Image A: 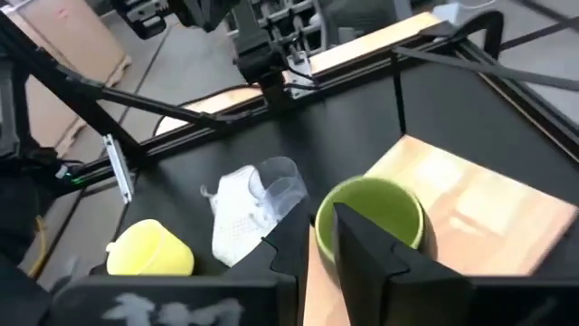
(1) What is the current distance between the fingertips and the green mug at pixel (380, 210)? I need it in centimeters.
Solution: about 17.2cm
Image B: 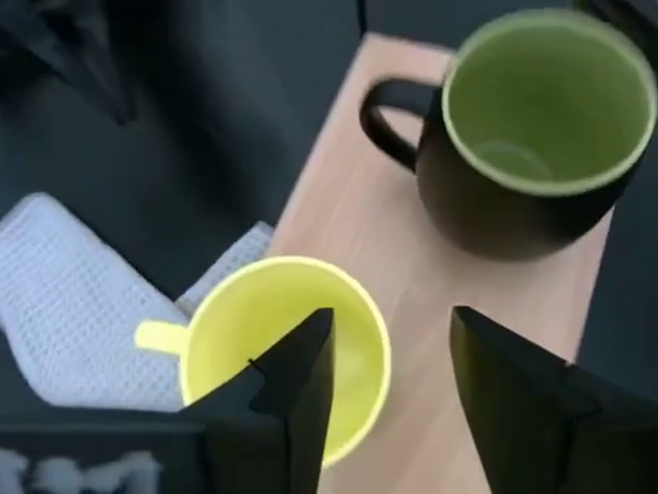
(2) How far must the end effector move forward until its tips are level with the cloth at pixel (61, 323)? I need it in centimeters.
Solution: about 18.4cm
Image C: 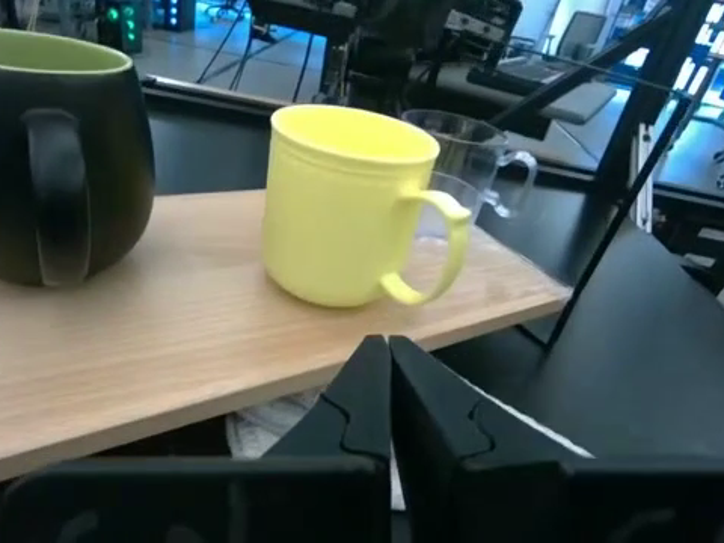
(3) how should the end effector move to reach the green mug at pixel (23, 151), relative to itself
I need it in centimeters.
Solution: left 13.8cm, up 3.6cm, forward 10.2cm
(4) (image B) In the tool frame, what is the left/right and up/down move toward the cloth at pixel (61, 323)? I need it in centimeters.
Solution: left 22.0cm, down 10.8cm
